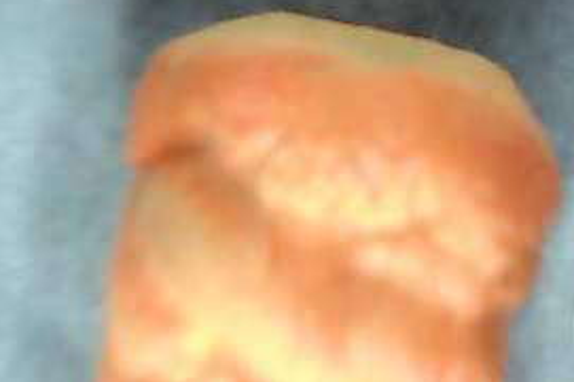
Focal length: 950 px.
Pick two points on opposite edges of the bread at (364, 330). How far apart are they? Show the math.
Real span ≈ 5.0 cm
Opposite edges: (104, 295), (507, 350)
Apparent span = √((507 − 104)² + (350 − 295)²) = 407 px
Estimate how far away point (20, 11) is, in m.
0.158
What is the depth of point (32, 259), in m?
0.170
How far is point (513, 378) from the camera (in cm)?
16.0
